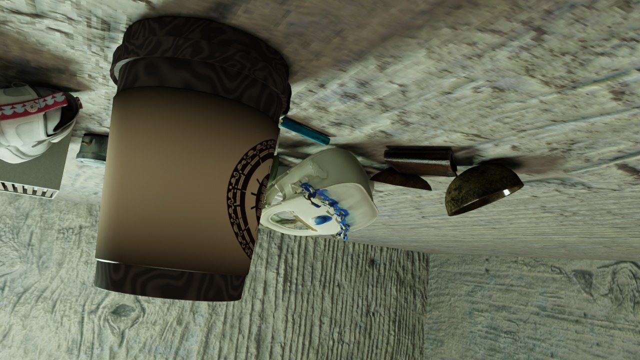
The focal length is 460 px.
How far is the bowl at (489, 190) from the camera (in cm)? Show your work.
Opposite edges: (444, 204), (517, 174)
Real span across the view ~ 12.4 cm
Span in pixels = sqrt((517 - 444)**2 + (204 - 174)**2) = 79 px
Depth = focal length * real span / span in pixels = 460 * 12.4 / 79 = 72.2 cm
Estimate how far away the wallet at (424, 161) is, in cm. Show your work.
Opposite edges: (384, 161), (455, 162)
Real span across the view ~ 11.0 cm
Span in pixels = sqrt((455 - 384)**2 + (162 - 161)**2) = 71 px
Depth = focal length * real span / span in pixels = 460 * 11.0 / 71 = 71.3 cm
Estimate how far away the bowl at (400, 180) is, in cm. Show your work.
Opposite edges: (371, 177), (431, 188)
Real span across the view ~ 11.0 cm
Span in pixels = sqrt((431 - 371)**2 + (188 - 177)**2) = 61 px
Depth = focal length * real span / span in pixels = 460 * 11.0 / 61 = 83.0 cm
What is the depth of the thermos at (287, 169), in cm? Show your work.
Opposite edges: (277, 172), (375, 184)
Real span across the view ~ 18.4 cm
Span in pixels = sqrt((375 - 277)**2 + (184 - 172)**2) = 99 px
Depth = focal length * real span / span in pixels = 460 * 18.4 / 99 = 85.5 cm
